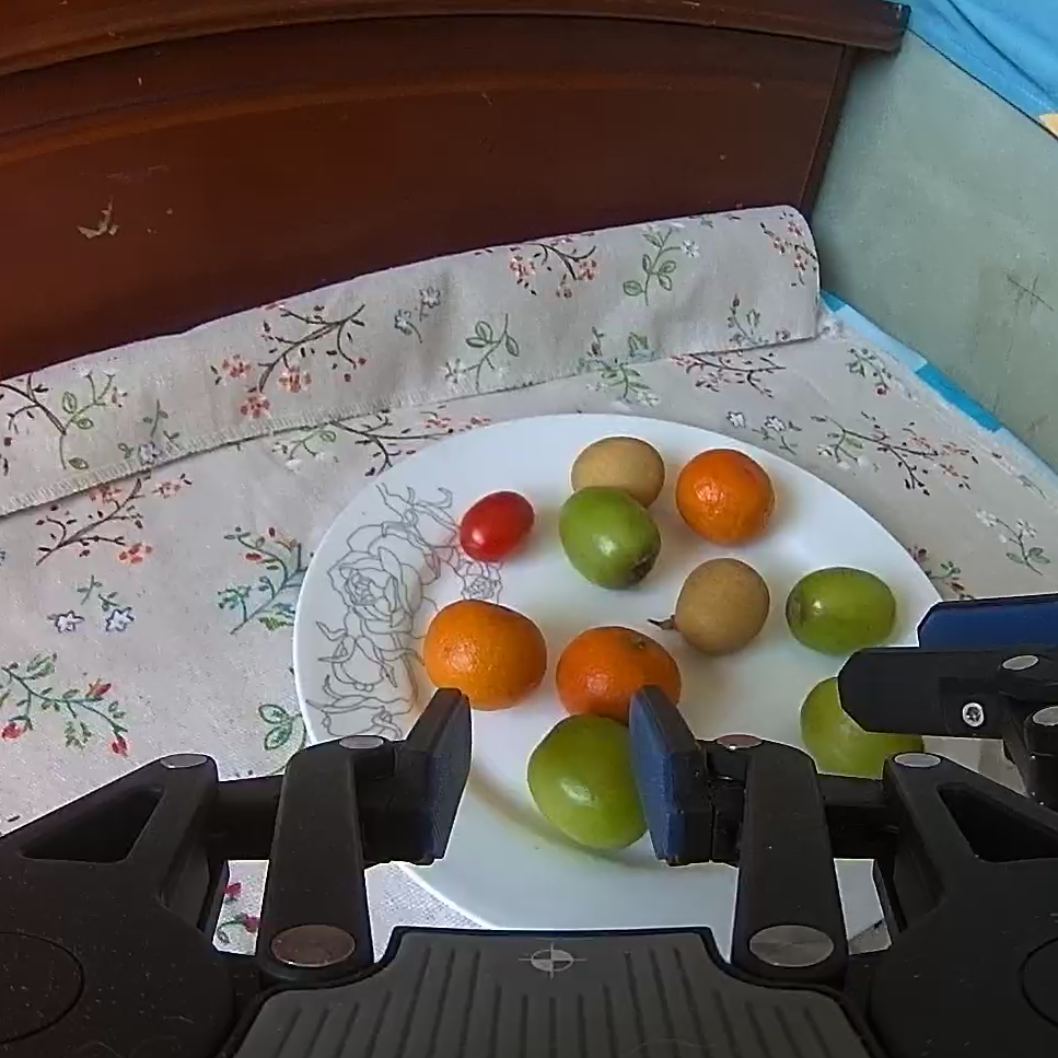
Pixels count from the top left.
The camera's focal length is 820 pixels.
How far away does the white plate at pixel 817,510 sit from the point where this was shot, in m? 0.283
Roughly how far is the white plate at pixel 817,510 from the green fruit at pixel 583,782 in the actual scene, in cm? 15.2
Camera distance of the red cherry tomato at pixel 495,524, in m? 0.246
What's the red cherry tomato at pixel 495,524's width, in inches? 0.8
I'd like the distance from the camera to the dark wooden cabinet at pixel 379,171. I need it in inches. 11.6
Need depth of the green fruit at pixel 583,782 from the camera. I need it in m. 0.175
